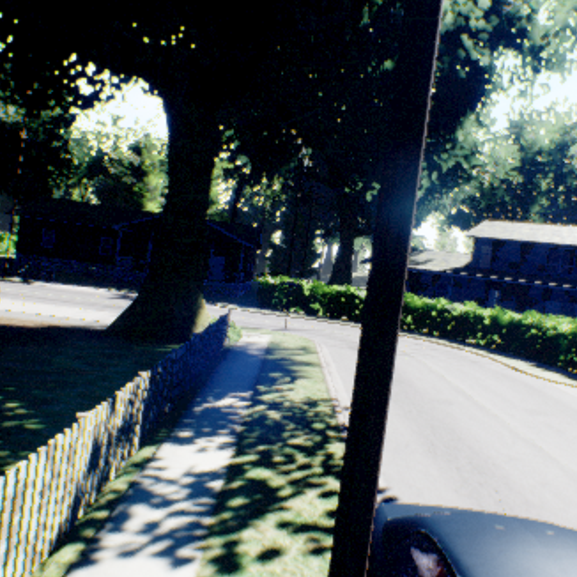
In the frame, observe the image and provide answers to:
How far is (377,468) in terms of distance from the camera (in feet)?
10.1

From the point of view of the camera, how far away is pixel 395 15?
52.0ft

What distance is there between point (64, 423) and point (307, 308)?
2939 cm

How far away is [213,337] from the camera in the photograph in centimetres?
1715

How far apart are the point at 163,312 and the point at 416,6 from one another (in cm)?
1860

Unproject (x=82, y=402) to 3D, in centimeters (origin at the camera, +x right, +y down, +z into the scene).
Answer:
(-401, 226, 1182)

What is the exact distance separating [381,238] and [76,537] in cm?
516

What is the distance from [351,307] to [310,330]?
916 cm

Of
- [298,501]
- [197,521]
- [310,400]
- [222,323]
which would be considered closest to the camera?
[197,521]

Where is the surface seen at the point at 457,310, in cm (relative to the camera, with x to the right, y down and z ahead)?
(1064, 139, 3440)

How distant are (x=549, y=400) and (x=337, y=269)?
55.9 meters

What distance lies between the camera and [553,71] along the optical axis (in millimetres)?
20628

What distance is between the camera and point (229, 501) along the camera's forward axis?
7.54m

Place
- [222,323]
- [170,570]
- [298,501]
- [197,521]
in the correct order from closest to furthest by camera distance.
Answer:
[170,570], [197,521], [298,501], [222,323]

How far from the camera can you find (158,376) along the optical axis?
33.0 ft

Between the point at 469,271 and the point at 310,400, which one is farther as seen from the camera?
the point at 469,271

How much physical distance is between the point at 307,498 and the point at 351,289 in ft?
102

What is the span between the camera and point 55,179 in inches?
2499

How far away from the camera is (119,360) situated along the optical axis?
16455mm

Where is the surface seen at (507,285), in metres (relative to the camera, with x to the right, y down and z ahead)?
(19.23, -0.22, 47.73)

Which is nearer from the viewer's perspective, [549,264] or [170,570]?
[170,570]

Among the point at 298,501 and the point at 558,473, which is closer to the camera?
the point at 298,501

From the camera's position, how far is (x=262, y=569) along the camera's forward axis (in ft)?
19.6
